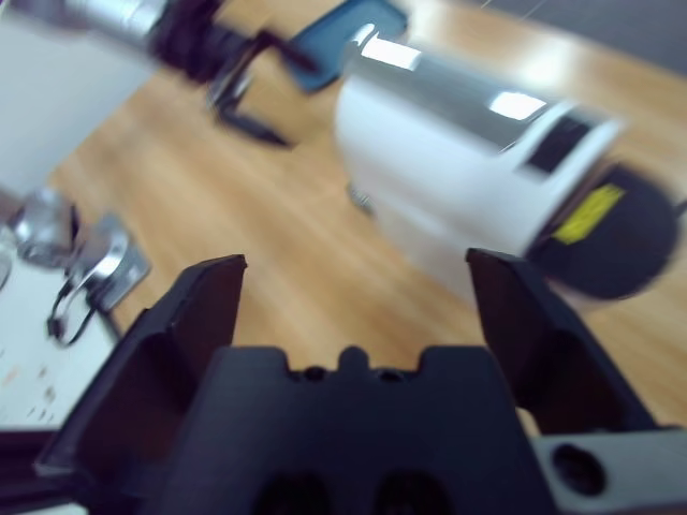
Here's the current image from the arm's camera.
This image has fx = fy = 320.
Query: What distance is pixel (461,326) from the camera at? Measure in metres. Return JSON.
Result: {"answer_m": 0.379}
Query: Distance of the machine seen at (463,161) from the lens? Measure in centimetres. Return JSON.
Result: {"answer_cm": 21.4}
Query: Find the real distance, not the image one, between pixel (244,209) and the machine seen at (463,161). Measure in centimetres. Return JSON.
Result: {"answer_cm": 40.9}
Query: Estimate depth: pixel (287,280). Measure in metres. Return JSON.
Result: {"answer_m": 0.464}
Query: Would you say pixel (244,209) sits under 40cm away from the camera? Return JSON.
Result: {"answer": false}
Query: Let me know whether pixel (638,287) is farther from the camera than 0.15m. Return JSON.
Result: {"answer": true}
